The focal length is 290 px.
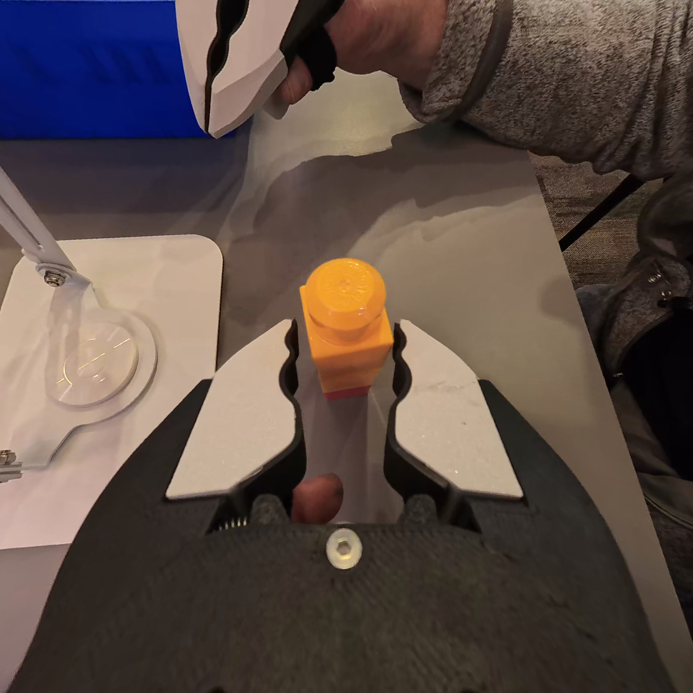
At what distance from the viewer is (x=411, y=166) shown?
285mm

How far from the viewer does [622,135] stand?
0.905 ft

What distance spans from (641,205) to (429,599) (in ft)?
6.204

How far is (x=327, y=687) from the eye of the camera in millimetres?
36

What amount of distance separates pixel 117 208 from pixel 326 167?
195mm

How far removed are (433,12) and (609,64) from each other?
0.512ft

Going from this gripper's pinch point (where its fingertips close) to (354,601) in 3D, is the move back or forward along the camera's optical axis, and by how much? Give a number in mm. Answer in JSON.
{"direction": "back", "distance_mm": 100}

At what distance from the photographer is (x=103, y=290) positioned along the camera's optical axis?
234mm

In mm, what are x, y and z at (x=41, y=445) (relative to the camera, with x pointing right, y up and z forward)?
(-203, -66, 193)

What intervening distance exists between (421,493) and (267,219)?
0.855ft

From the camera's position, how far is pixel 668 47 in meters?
0.238

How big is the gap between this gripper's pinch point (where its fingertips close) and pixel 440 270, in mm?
144

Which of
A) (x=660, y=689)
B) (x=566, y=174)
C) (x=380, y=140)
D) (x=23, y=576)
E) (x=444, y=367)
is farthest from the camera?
(x=566, y=174)

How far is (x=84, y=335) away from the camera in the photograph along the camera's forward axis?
0.702 ft

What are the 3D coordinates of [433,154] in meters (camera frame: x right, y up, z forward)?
(0.087, 0.192, 0.291)

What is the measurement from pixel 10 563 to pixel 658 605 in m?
0.396

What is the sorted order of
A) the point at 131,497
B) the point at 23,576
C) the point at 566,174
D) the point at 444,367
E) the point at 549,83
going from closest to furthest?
1. the point at 131,497
2. the point at 444,367
3. the point at 23,576
4. the point at 549,83
5. the point at 566,174

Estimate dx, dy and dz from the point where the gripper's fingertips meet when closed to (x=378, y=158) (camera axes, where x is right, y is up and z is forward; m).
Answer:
(0.031, 0.175, 0.145)

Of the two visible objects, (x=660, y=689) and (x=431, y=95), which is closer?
(x=660, y=689)

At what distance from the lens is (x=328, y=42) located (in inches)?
6.69

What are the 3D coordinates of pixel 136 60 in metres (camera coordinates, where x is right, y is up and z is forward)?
(-0.162, 0.220, 0.224)

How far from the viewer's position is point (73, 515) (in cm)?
18.4

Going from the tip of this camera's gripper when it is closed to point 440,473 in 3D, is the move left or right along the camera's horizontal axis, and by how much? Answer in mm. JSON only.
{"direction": "right", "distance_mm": 21}

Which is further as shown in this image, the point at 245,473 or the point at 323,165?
the point at 323,165

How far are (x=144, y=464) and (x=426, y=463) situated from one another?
0.064 meters

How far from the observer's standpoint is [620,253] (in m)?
1.202

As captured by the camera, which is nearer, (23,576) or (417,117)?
(23,576)
